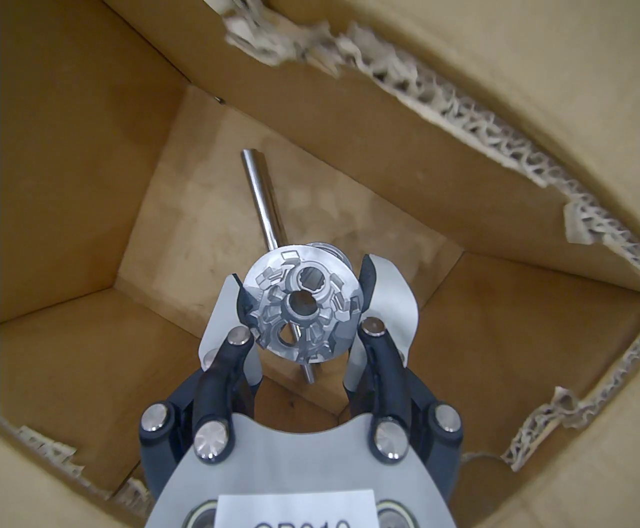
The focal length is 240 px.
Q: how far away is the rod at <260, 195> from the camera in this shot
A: 210 mm.
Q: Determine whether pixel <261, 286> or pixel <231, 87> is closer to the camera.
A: Pixel <261, 286>.
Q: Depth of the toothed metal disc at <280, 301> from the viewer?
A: 109 mm.
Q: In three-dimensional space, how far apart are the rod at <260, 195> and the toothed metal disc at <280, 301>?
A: 131 mm.
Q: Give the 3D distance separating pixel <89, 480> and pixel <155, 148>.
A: 243 mm.
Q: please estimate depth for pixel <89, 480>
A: 125 mm.
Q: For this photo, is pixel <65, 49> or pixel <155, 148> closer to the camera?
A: Pixel <65, 49>.
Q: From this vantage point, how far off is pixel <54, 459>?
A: 122 mm.
